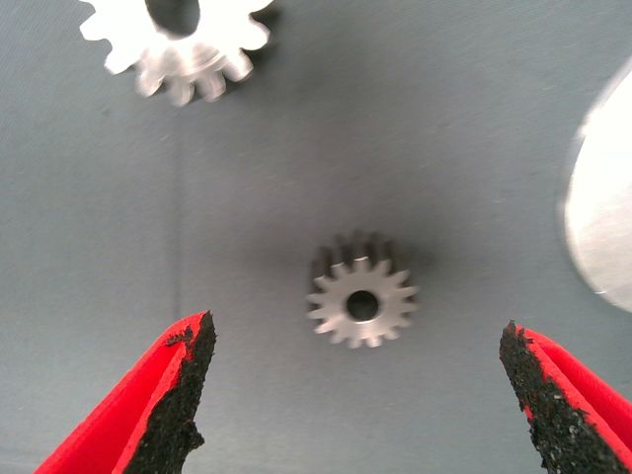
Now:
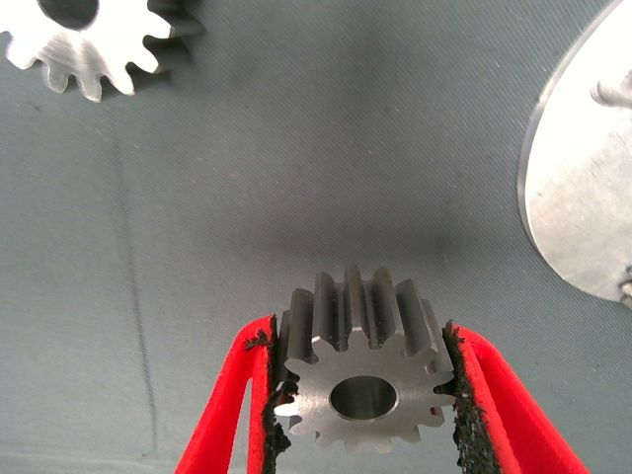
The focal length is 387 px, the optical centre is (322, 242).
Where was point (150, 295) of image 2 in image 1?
[192, 301]
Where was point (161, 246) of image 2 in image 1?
[209, 251]
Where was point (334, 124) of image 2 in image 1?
[390, 138]
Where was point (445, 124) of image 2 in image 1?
[495, 142]
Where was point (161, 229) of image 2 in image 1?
[211, 235]
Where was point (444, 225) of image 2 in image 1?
[487, 238]
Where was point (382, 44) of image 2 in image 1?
[443, 65]
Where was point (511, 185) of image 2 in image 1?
[552, 201]
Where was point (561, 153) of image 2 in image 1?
[602, 172]
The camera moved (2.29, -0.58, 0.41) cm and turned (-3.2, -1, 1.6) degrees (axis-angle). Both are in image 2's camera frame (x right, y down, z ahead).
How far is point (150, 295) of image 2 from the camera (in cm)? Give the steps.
Match in image 1: (192, 301)
Lens distortion: small
Corrected for the turn = (192, 301) rotated by (3.2, 1, -1.6) degrees = (202, 282)
Disparity in x = 202 - 150 = 52 px
Pixels from centre = 202 - 322 = -120 px
Depth = (focal length * move right - pixels from centre * move ahead) / disparity = (387 * 2.29 - (-120) * 0.41) / 52 = (886.23 - (-49.2)) / 52 = 935.43 / 52 = 18.0 cm
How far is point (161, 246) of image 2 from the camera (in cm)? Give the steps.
Match in image 1: (209, 251)
Lens distortion: small
Corrected for the turn = (209, 251) rotated by (3.2, 1, -1.6) degrees = (216, 232)
Disparity in x = 216 - 161 = 55 px
Pixels from centre = 216 - 322 = -106 px
Depth = (focal length * move right - pixels from centre * move ahead) / disparity = (387 * 2.29 - (-106) * 0.41) / 55 = (886.23 - (-43.46)) / 55 = 929.69 / 55 = 16.9 cm
